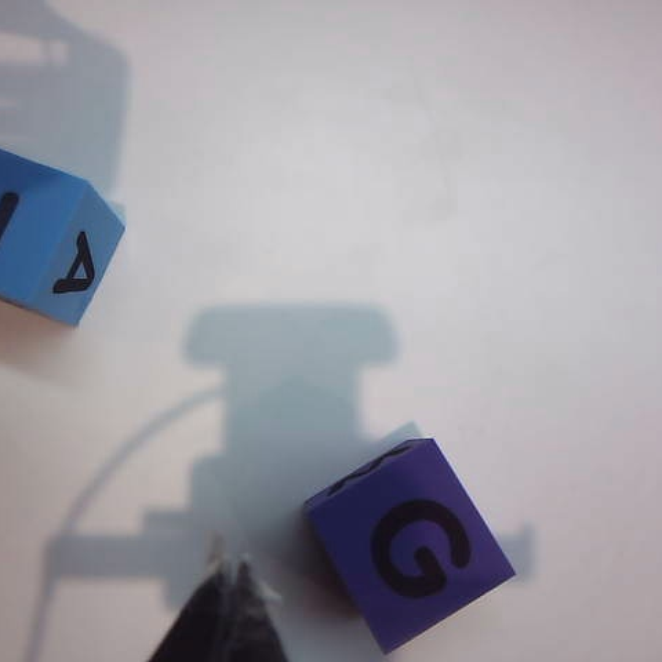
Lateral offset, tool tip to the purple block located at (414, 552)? Right by 4.8 cm.
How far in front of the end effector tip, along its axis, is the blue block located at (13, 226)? 15.0 cm.
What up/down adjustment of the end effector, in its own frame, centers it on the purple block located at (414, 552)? Down by 8.9 cm.
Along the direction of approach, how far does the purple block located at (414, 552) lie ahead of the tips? 7.7 cm.
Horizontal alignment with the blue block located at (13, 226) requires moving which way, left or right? Left.
